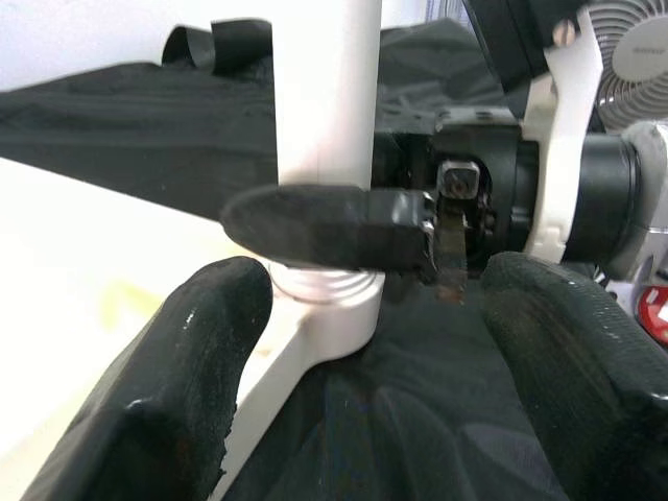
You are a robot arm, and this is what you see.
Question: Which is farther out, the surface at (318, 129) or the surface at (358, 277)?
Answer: surface at (358, 277)

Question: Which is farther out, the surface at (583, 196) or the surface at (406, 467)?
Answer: surface at (406, 467)

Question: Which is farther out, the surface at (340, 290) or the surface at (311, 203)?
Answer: surface at (340, 290)

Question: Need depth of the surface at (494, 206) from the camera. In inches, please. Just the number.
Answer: 5.1

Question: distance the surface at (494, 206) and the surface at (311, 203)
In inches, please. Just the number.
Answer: 2.2

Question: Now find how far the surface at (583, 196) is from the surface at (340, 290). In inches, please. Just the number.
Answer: 3.9

